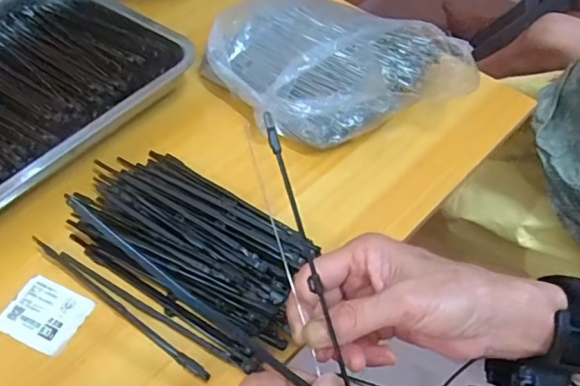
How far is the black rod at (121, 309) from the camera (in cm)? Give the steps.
Opposite edges: (32, 238), (208, 379)
Physical span ≈ 17.0 cm
Span in pixels = √((208 − 32)² + (379 − 238)²) = 226 px
Focal length ≈ 510 px
Depth = focal length × physical span / span in pixels = 510 × 17.0 / 226 = 38.4 cm
